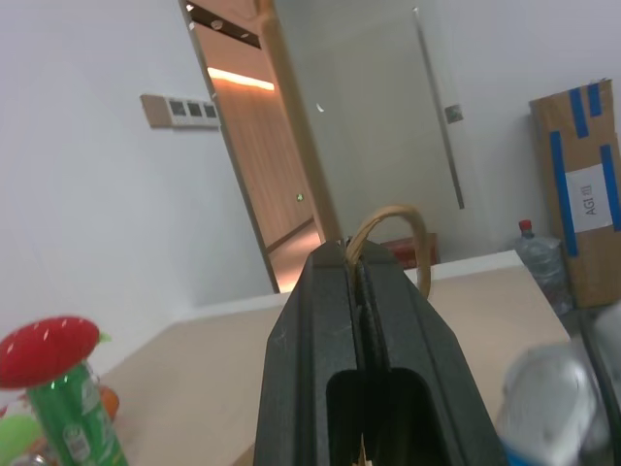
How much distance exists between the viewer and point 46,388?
378 millimetres

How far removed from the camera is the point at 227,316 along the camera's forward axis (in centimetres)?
85.8

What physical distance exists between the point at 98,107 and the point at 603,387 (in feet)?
3.265

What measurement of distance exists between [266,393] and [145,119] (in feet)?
3.483

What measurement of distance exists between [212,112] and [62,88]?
53.2cm

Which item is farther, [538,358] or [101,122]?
[101,122]

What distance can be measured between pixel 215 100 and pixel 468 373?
1.402 meters

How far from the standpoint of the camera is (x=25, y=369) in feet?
1.158

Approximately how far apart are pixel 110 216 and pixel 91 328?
48.5cm

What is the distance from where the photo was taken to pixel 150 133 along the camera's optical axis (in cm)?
99.1

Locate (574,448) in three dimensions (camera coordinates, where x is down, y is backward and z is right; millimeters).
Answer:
(105, -187, 131)

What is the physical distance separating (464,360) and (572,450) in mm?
183

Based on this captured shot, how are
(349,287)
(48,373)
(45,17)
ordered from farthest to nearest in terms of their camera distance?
(45,17) > (48,373) > (349,287)

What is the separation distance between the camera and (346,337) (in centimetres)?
6.2

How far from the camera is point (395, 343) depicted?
6.1 cm

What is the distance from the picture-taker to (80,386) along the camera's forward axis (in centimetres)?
39.6

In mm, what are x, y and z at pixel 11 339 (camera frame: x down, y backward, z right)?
(101, -366, -290)

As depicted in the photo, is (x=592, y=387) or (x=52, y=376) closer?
(x=592, y=387)

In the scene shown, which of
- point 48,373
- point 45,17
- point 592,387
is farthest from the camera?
point 45,17

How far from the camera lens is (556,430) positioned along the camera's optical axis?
0.193 m

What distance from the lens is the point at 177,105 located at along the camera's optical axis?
112.0 cm

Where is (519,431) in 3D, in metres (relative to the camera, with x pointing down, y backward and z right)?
(0.105, -0.203, 0.112)

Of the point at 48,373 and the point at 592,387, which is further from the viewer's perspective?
the point at 48,373
